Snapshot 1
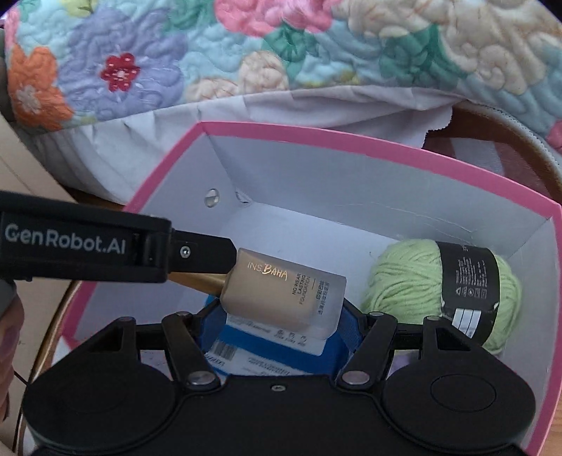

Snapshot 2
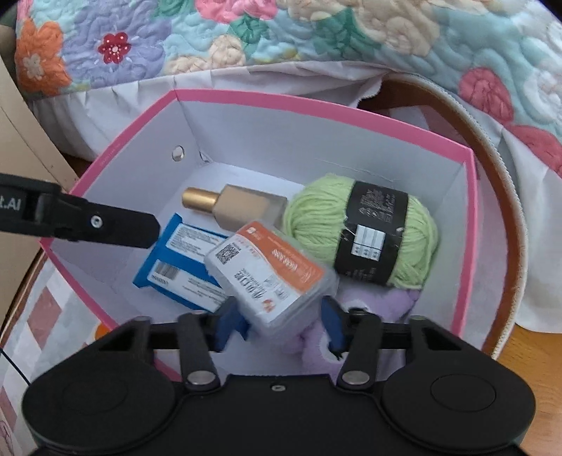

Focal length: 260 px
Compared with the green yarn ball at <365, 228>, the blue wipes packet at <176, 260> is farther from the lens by 0.06 metres.
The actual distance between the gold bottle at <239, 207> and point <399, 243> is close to 0.14 metres.
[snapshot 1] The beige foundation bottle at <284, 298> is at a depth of 0.12 metres.
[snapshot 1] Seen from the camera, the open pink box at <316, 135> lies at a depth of 0.16 metres.
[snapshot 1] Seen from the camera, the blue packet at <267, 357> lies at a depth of 0.18 metres.
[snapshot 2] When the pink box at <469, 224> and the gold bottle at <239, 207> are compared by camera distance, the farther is the gold bottle.
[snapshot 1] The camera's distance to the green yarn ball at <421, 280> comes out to 0.13 metres.
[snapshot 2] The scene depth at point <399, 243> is 0.16 metres.
